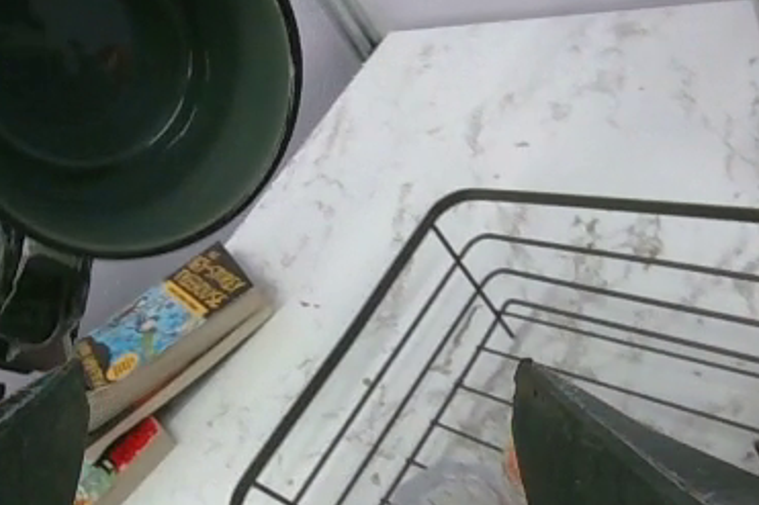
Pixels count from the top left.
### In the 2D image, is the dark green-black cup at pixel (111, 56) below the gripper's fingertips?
no

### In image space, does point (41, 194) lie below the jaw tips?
no

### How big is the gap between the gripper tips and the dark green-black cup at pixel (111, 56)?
122 millimetres

